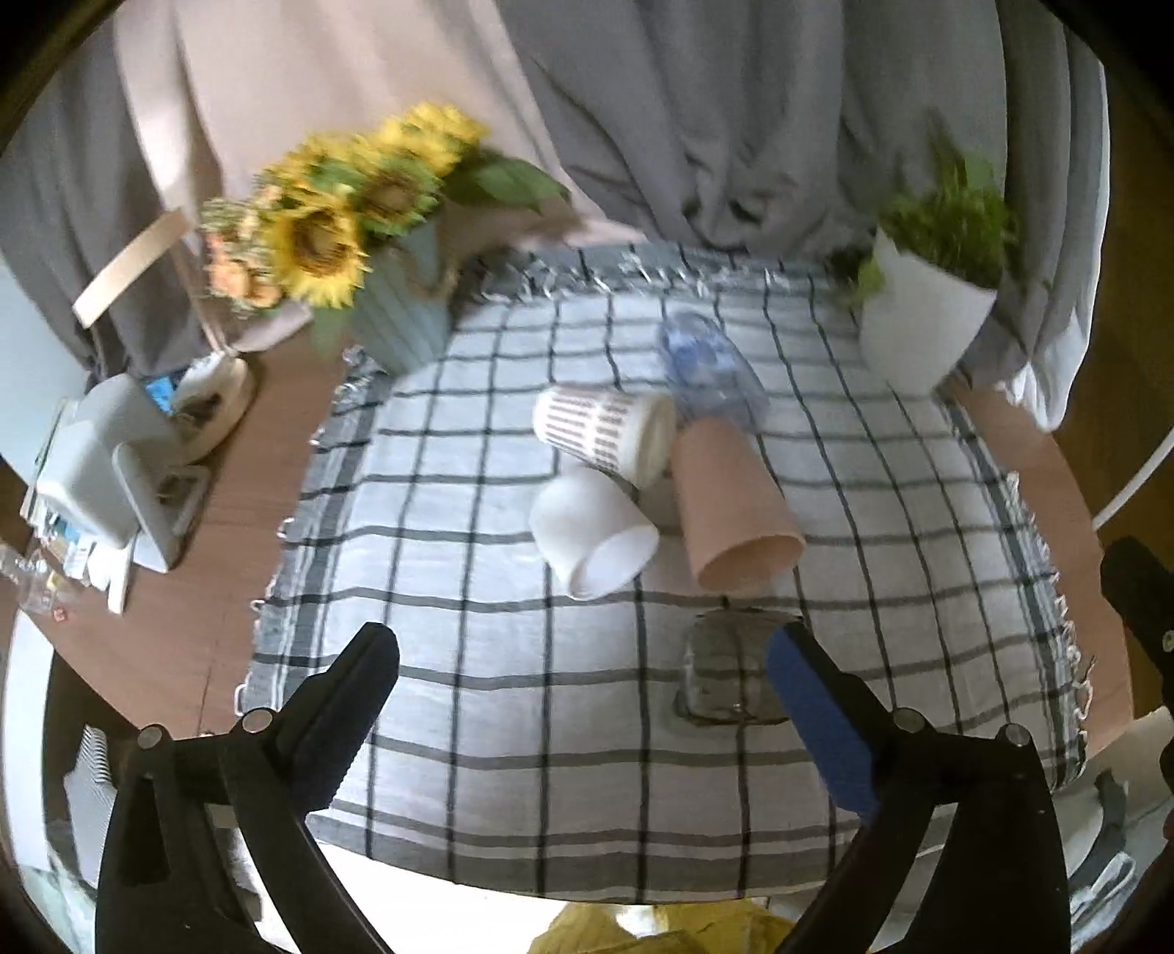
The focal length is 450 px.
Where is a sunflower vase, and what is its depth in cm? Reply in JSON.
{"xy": [400, 316], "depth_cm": 35.2}
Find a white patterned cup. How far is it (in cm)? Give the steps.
Pixel: (602, 434)
Edges: (533, 412), (670, 446)
Apparent size = sqrt((670 - 533)**2 + (446 - 412)**2) = 141 px
Physical size ~ 9.9 cm
Depth = focal length * physical size / apparent size = 450 * 9.9 / 141 = 31.6 cm
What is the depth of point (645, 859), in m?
0.19
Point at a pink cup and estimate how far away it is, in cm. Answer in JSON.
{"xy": [727, 507], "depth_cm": 24.1}
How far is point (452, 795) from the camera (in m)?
0.22
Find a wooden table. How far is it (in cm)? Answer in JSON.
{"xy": [243, 478], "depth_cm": 41.2}
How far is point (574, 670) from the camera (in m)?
0.26
